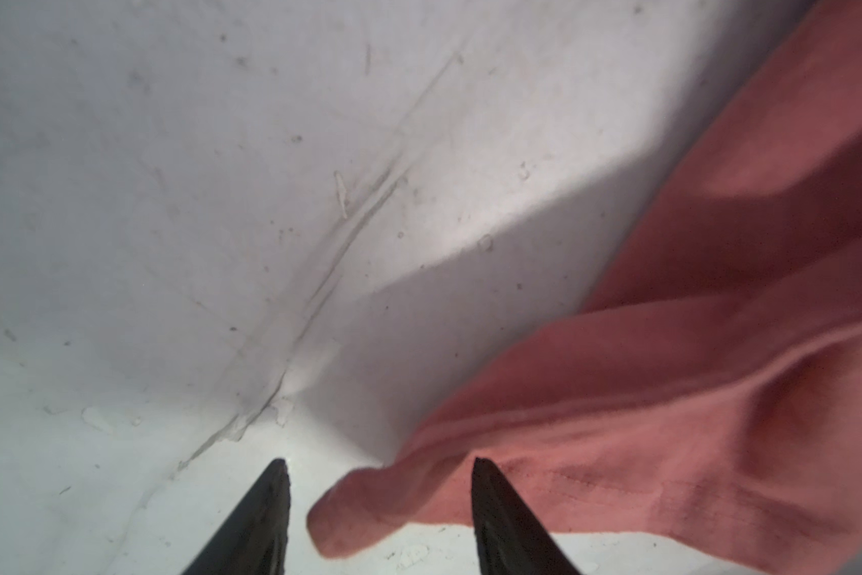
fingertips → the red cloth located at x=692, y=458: 4 inches
